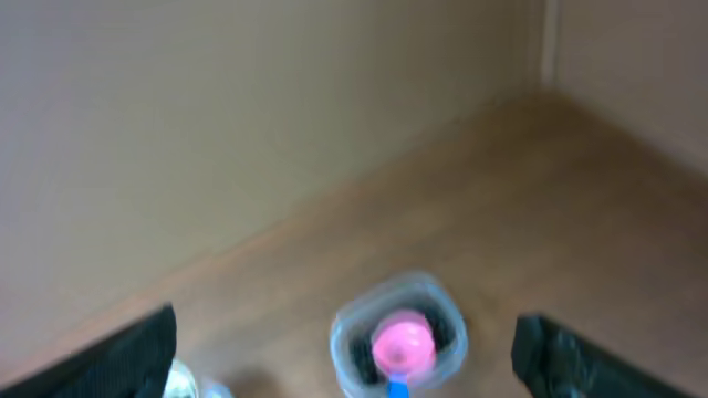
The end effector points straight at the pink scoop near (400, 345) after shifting 6.1 centimeters to the right and 28.0 centimeters down.
